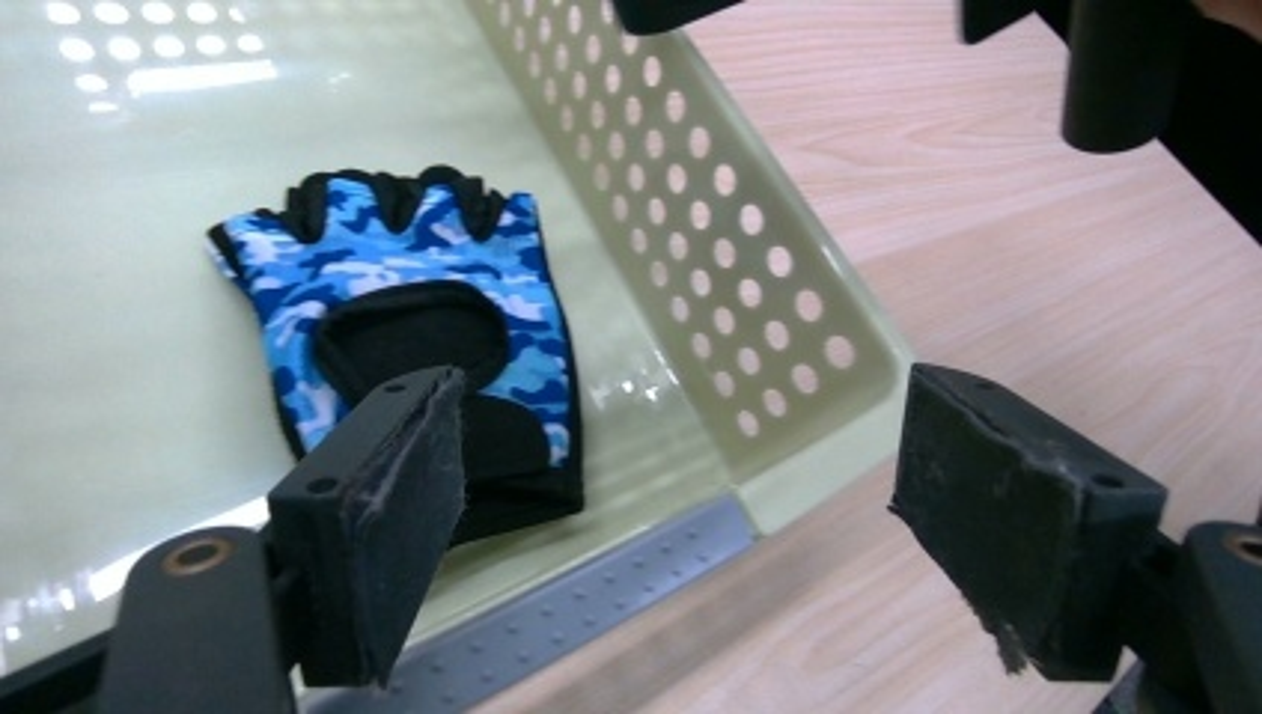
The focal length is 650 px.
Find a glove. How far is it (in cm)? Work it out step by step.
Position in the image: (391, 275)
Edges: (275, 388), (560, 313)
Span in pixels = √((560 − 275)² + (388 − 313)²) = 295 px
Physical span ≈ 8.3 cm
Depth = focal length × physical span / span in pixels = 650 × 8.3 / 295 = 18.3 cm
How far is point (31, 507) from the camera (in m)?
0.152
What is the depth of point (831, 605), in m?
0.213
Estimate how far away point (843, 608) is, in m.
0.214
